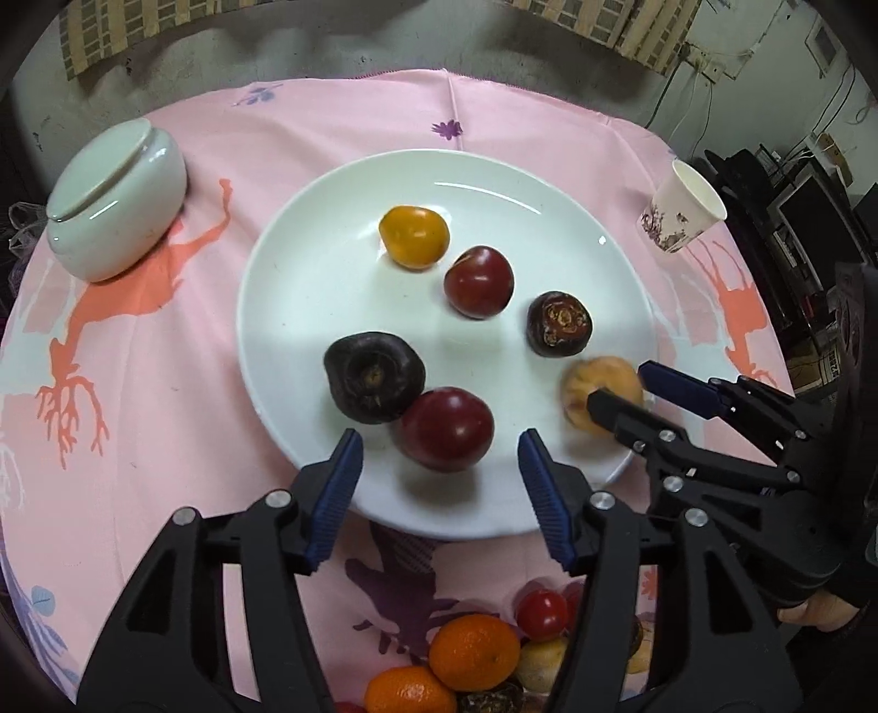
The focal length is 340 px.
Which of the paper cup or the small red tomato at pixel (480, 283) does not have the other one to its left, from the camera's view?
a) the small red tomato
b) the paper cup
a
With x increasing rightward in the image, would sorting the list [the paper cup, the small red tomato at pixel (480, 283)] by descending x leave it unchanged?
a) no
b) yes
b
